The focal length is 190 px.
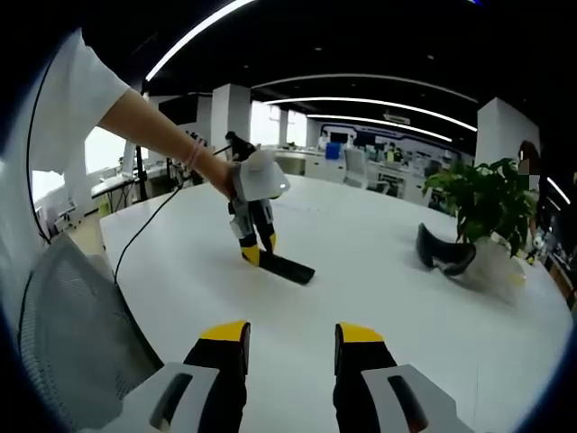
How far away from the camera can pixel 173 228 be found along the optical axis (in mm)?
471

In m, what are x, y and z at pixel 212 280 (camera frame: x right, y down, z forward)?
(-0.138, 0.088, 0.310)

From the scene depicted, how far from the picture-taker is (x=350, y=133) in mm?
4688

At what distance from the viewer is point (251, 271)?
1.127ft

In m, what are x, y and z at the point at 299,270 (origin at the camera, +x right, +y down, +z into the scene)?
(0.017, 0.070, 0.333)

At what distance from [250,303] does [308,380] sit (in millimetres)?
146

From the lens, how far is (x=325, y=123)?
5013 mm

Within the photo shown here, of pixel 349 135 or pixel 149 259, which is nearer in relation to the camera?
pixel 149 259

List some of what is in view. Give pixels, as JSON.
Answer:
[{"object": "grey mesh chair", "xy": [73, 334]}, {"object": "plant", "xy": [487, 203]}, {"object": "cable", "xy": [146, 224]}]

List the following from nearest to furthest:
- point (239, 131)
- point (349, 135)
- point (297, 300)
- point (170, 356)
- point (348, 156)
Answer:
point (170, 356), point (297, 300), point (348, 156), point (239, 131), point (349, 135)

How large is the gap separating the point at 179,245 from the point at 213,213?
20.9 centimetres

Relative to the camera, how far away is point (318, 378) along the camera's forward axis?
0.17 metres

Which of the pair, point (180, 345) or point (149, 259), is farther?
point (149, 259)

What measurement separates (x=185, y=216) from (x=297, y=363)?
55.1 cm

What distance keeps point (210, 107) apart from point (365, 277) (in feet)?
15.72

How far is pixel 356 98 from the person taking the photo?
11.741 ft

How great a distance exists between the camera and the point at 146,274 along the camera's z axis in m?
0.29

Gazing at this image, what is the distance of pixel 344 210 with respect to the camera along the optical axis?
2.227 feet
